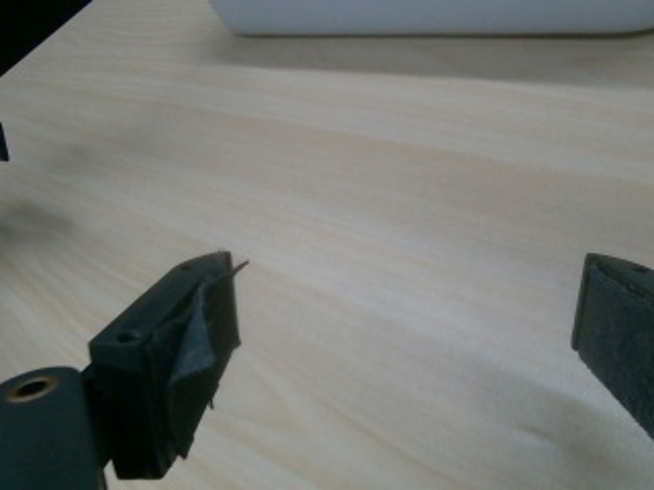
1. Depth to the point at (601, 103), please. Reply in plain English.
The range from the camera to the point at (601, 103) is 17.8 cm.
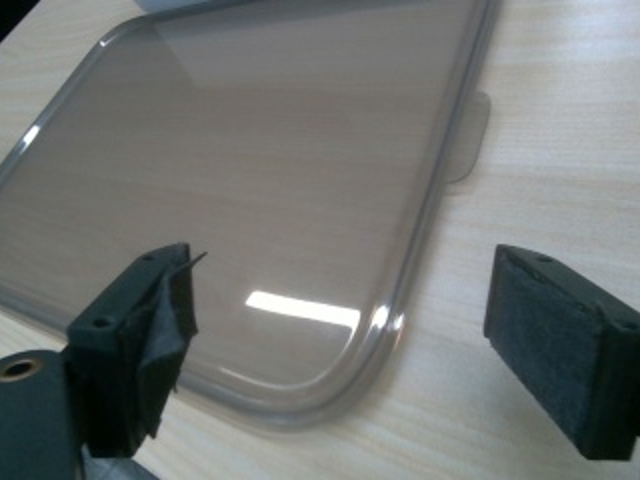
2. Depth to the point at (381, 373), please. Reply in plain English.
The range from the camera to the point at (381, 373) is 14.1 cm.
